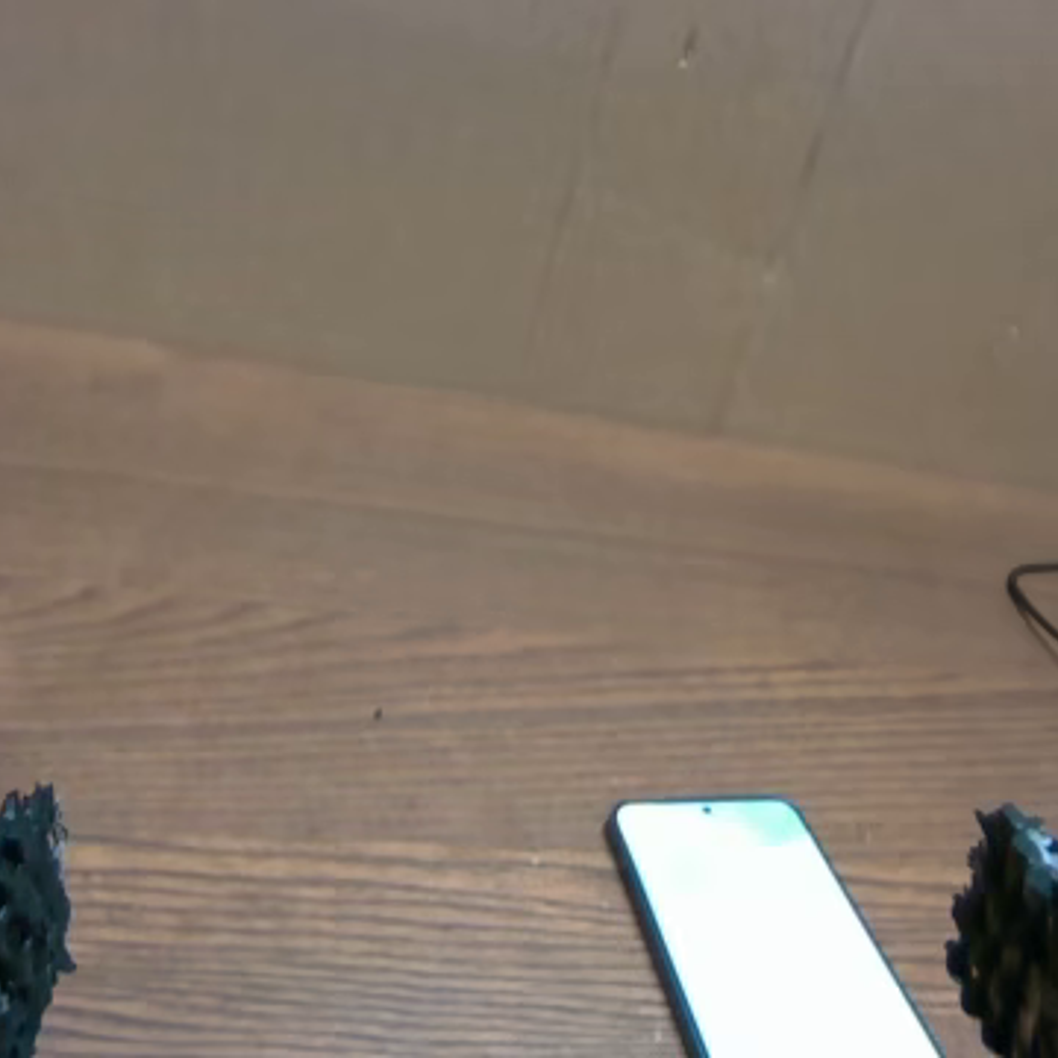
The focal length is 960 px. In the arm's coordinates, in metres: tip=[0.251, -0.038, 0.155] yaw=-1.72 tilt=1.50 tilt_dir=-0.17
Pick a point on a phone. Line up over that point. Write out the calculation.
Phone: pixel (780, 983)
Where the gripper would land: below the image
Offset right in the image ≈ 0.122 m
Offset up in the image ≈ 0.113 m
Image right, in the arm's axes = (cos(yaw), sin(yaw)) = (cos(-1.72), sin(-1.72)) = (-0.149, -0.989)
Image up, in the arm's axes = (-sin(yaw), cos(yaw)) = (0.989, -0.149)
Move = offset right · image right + offset up · image up = 0.122 · (-0.149, -0.989) + 0.113 · (0.989, -0.149) = (0.094, -0.137) m
Goal = tip + move = (0.251, -0.038) + (0.094, -0.137) = (0.345, -0.175) m
Length of the move = √(0.094² + (-0.137)²) = 0.166 m
Already lined up (within 0.02 m)? 0.166 ≥ 0.02, so no
